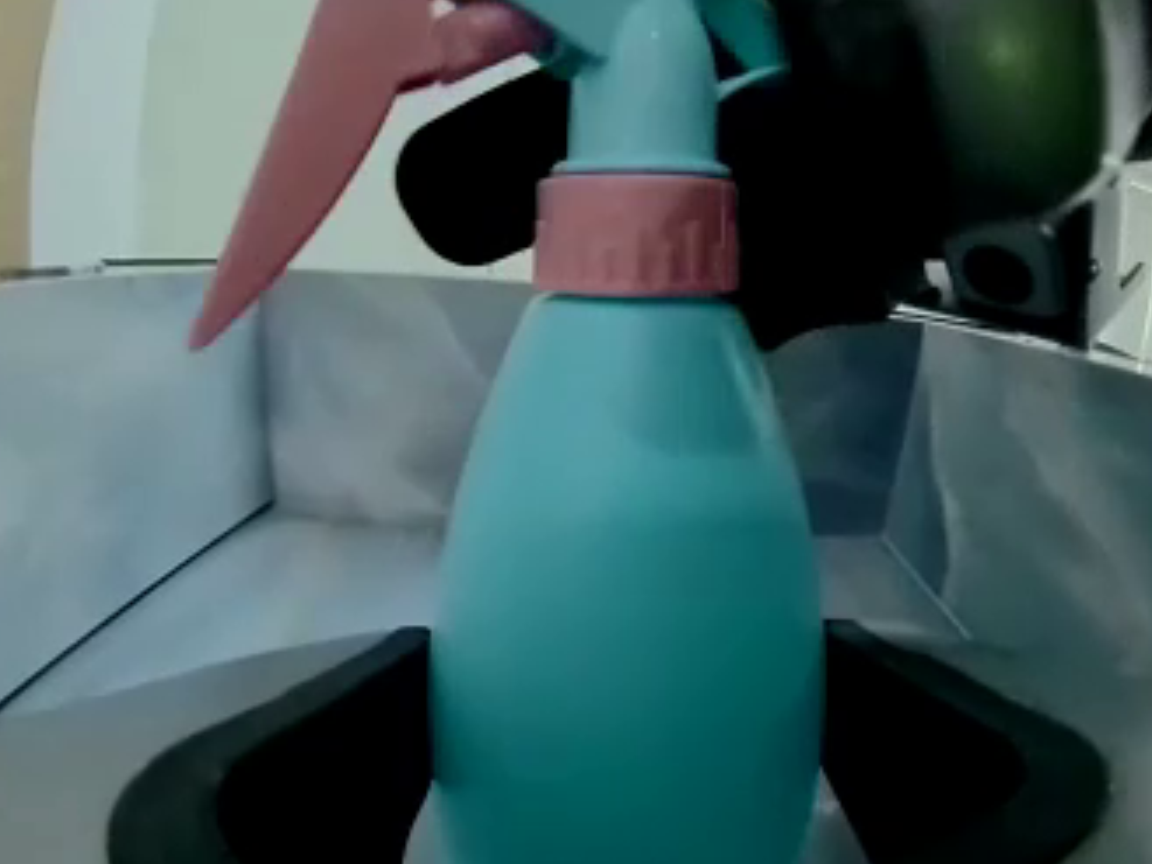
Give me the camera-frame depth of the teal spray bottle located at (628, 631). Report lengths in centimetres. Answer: The teal spray bottle located at (628, 631) is at a depth of 6.0cm.
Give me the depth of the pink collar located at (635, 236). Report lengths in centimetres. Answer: The pink collar located at (635, 236) is at a depth of 6.6cm.
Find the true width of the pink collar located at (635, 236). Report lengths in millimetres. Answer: The pink collar located at (635, 236) is roughly 16mm across.
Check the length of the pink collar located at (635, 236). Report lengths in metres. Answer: The physical length of the pink collar located at (635, 236) comes to roughly 0.027m.
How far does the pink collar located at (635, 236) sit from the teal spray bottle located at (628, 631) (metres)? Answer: From the teal spray bottle located at (628, 631) to the pink collar located at (635, 236) it is 0.049m.
